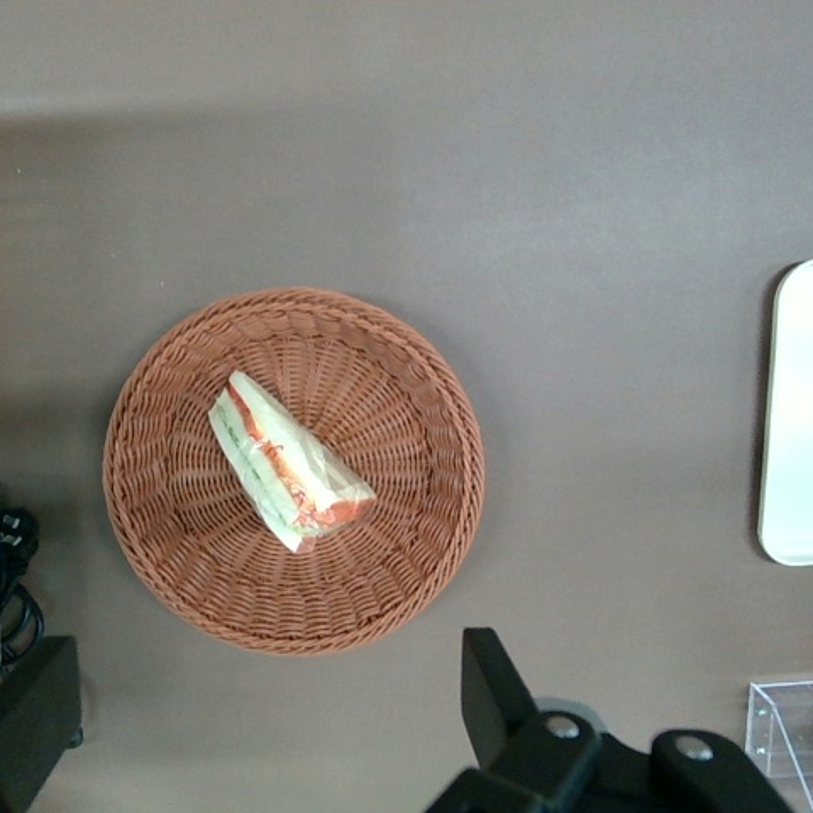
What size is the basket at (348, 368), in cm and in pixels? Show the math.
Real span ≈ 29.0 cm
Edge pixels: (104, 470), (483, 470)
Span in pixels = 483 - 104 = 379 px
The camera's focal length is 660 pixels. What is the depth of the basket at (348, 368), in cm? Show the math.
Depth = focal length × real span / span in pixels = 660 × 29.0 / 379 = 50.5 cm
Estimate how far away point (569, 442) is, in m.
0.56
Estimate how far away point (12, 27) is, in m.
0.49
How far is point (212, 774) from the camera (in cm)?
61.6
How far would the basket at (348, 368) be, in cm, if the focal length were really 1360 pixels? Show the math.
Depth = focal length × real span / span in pixels = 1360 × 29.0 / 379 = 104.1 cm
